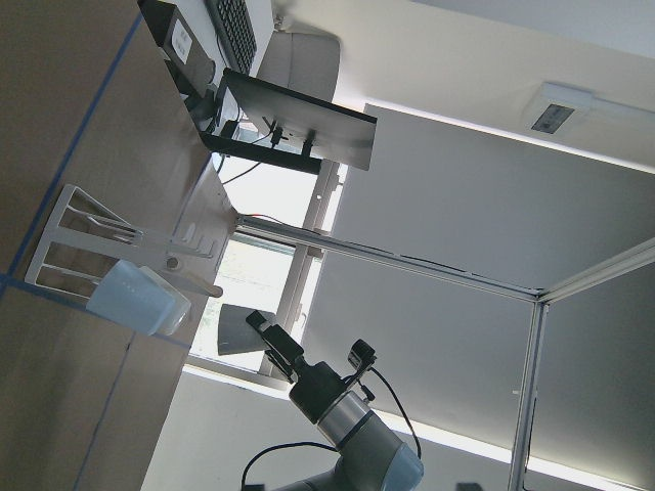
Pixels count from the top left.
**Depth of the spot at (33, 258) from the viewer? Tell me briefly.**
It's about 57 centimetres away.

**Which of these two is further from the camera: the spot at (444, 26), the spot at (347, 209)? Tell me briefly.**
Probably the spot at (347, 209).

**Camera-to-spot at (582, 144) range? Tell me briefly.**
The spot at (582, 144) sits about 268 centimetres away.

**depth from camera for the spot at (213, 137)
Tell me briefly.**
117 centimetres, roughly.

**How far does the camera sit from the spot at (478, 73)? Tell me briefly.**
About 237 centimetres from the camera.

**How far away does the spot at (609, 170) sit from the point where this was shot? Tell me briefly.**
Its depth is about 274 centimetres.

